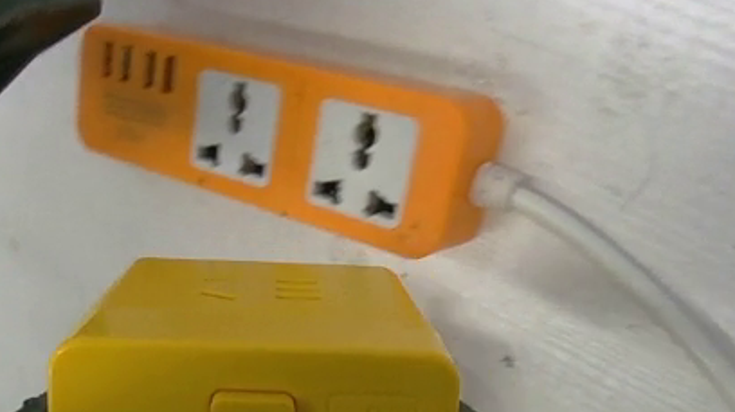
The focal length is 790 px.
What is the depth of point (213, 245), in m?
0.32
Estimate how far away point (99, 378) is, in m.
0.11
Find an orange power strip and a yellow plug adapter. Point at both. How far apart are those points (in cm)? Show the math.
Orange power strip: pixel (348, 150), depth: about 24.1 cm
Yellow plug adapter: pixel (253, 378), depth: about 10.7 cm
Gap across the image: about 6.4 cm
Depth gap = 24.1 - 10.7 = 13.4 cm
Straight-line distance = sqrt(gap across the image^2 + depth gap^2) = sqrt(6.4^2 + 13.4^2) = 14.8 cm
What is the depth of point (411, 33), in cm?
25.2
